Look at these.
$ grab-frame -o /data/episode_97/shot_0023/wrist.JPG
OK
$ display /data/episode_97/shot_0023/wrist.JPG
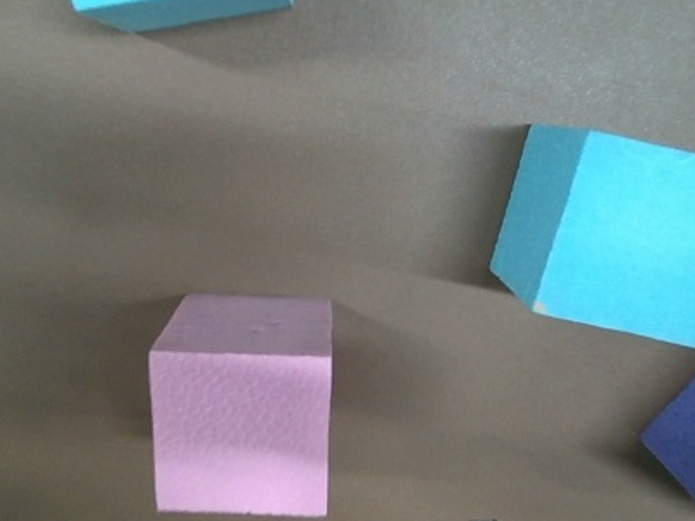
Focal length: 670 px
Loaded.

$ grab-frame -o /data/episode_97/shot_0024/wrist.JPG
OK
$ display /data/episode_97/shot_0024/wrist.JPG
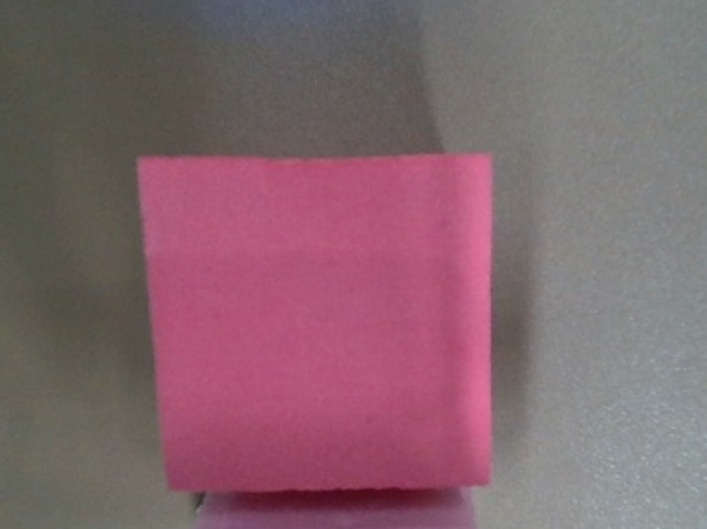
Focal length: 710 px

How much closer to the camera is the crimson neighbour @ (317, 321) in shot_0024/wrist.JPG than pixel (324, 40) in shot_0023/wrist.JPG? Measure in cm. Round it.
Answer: 12 centimeters
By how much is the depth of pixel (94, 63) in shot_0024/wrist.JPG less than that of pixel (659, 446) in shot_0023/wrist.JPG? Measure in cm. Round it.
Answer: 8 centimeters
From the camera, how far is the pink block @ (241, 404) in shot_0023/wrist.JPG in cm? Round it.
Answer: Around 21 centimeters
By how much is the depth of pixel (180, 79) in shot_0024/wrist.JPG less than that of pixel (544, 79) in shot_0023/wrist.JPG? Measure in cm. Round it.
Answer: 6 centimeters
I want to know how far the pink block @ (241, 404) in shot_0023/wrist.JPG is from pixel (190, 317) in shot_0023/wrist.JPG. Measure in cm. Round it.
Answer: Around 5 centimeters
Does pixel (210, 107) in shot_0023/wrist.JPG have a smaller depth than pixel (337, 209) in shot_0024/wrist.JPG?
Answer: Nope
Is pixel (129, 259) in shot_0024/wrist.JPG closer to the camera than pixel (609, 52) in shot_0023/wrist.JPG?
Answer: Yep
